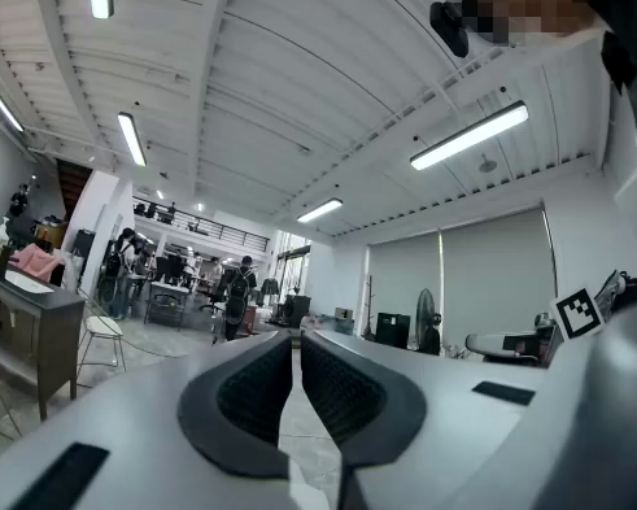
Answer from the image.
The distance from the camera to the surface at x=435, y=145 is 5.0 feet.
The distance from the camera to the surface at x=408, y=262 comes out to 12.3 feet.
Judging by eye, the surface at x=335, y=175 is 8.6 feet from the camera.
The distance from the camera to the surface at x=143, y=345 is 6.0 feet.
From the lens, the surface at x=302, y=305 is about 16.9 feet away.
